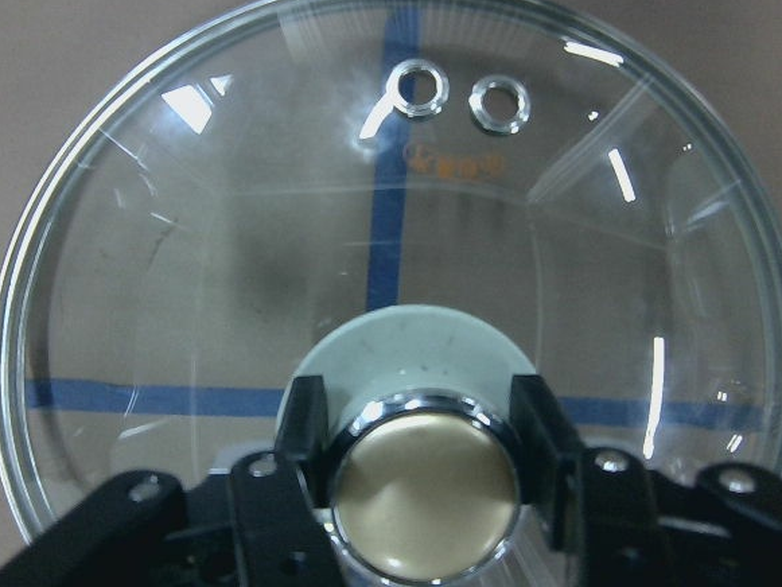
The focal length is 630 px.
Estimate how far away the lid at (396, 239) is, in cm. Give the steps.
Actual size ≈ 21.8 cm
Edge pixels: (1, 273), (768, 208)
Size in the image = √((768 − 1)² + (273 − 208)²) = 770 px
Distance = focal length × actual size ÷ size in the image = 630 × 21.8 ÷ 770 = 17.8 cm
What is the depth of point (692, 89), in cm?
17.9
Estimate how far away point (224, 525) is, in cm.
10.2
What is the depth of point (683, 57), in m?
0.195
